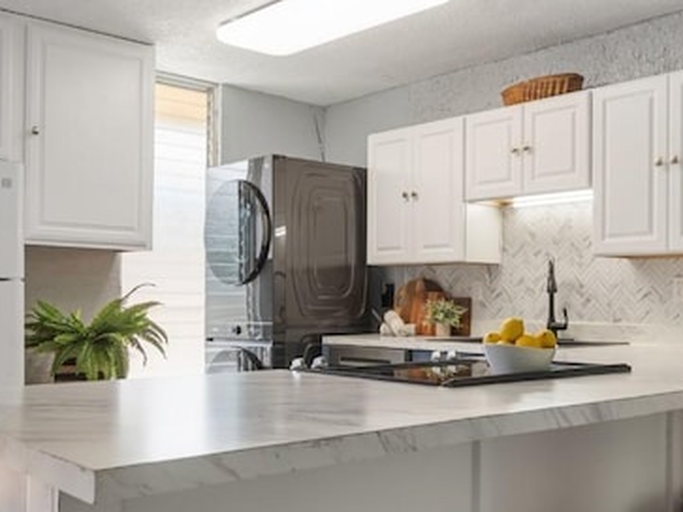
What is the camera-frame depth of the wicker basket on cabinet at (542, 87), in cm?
377.7
